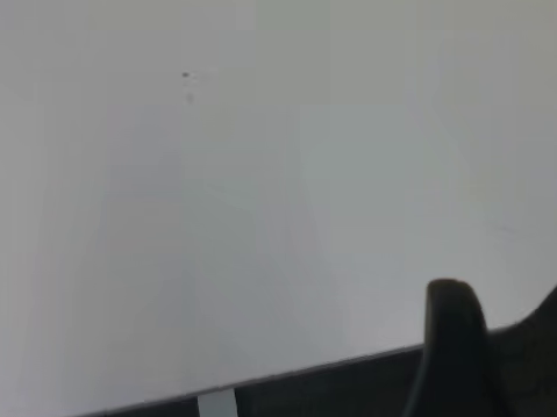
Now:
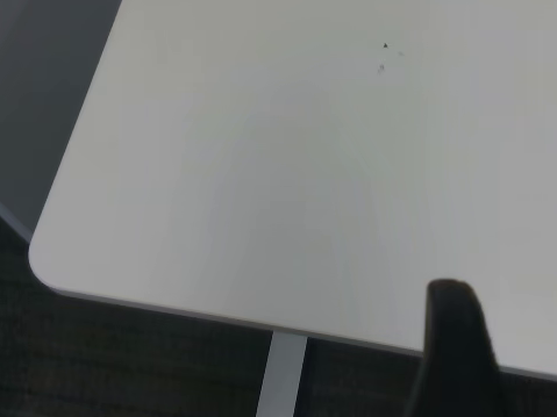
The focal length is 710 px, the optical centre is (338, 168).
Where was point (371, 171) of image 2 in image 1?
[210, 207]
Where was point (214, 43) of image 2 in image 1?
out of view
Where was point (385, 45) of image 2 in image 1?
[184, 74]
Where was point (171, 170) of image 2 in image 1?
out of view
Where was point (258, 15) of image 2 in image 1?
[36, 87]
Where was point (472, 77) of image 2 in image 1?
[277, 79]
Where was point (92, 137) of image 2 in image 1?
out of view
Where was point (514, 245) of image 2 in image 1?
[370, 229]
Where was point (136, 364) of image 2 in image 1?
out of view
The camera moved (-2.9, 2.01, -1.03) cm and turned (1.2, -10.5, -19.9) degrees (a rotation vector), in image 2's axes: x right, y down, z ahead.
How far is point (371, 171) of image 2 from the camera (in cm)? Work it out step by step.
Same point in image 1: (210, 207)
Lens distortion: small
Without the rotation = (210, 207) rotated by (-1.2, 10.5, 19.9) degrees = (331, 198)
Parallax in x = 331 - 371 = -40 px
Pixels from centre = 331 - 338 = -7 px
Depth = (focal length * move right - pixels from centre * move ahead) / parallax = (710 * (-2.9) - (-7) * (-1.03)) / (-40) = (-2059 - 7.21) / (-40) = -2066.21 / (-40) = 51.7 cm
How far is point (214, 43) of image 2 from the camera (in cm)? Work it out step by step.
Same point in image 1: out of view, so can't triangulate
Depth ~ 56.6 cm
